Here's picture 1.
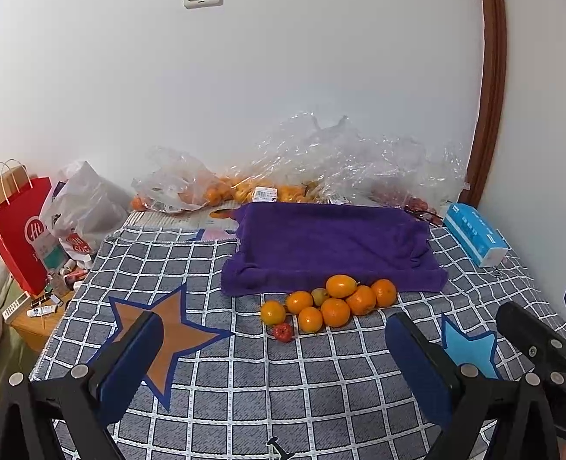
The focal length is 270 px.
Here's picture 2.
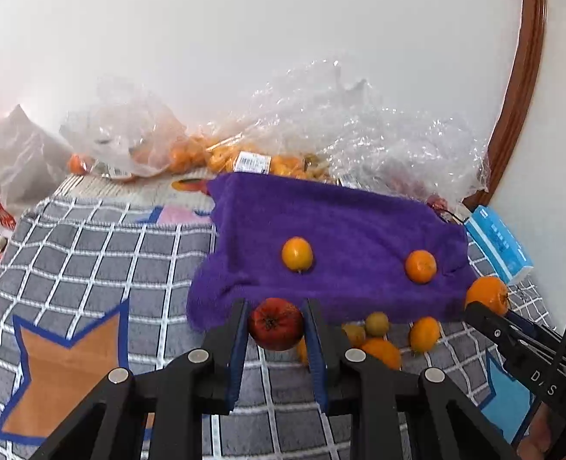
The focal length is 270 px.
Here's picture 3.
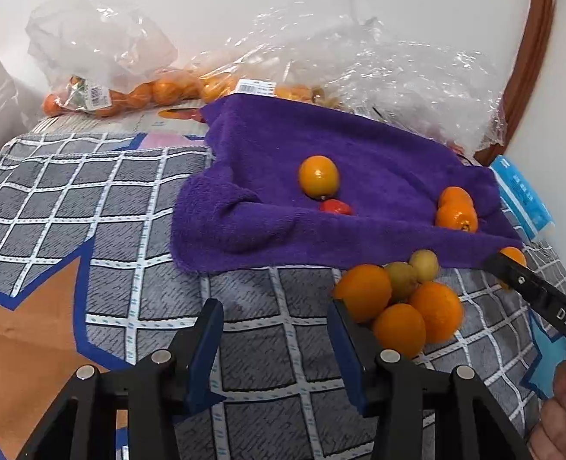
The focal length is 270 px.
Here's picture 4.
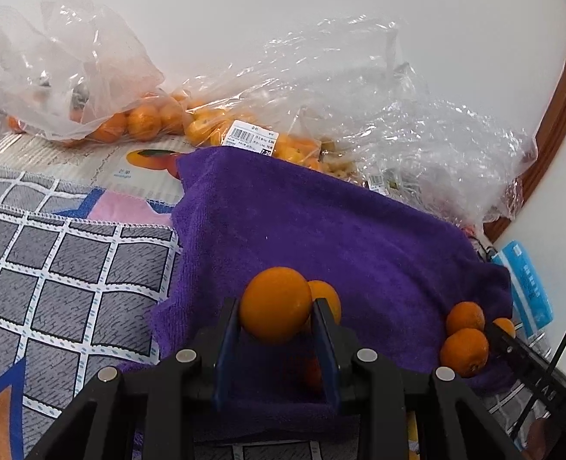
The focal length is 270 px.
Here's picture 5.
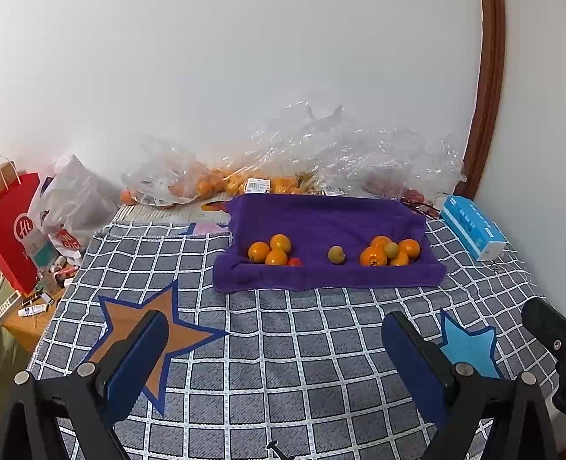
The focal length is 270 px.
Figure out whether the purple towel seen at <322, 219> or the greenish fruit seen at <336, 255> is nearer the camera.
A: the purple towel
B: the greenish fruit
B
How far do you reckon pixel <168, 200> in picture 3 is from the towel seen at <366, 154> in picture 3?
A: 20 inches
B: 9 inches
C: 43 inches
B
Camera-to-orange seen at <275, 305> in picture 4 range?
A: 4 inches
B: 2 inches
A
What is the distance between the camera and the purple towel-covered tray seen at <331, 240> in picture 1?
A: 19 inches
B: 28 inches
A
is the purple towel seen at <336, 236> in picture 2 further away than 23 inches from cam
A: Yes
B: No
B
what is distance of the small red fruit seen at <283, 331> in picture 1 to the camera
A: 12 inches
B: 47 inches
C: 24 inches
A
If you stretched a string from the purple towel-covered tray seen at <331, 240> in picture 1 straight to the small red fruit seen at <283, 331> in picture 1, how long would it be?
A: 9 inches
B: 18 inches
A
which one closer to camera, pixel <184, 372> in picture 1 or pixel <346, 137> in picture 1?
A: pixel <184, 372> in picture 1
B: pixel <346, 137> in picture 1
A
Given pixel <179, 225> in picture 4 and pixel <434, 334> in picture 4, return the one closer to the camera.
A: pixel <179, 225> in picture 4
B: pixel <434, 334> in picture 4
A
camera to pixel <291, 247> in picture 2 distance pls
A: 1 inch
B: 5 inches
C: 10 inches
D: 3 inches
C
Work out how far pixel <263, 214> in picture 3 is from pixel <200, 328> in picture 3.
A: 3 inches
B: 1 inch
A
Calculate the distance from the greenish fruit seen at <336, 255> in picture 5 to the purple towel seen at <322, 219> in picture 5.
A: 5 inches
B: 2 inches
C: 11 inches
A
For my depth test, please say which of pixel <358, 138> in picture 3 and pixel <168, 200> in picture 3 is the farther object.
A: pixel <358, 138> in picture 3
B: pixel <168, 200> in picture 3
A
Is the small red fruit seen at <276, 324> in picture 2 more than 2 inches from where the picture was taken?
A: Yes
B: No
A
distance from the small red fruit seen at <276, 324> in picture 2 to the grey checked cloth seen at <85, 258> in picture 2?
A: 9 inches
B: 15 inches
A
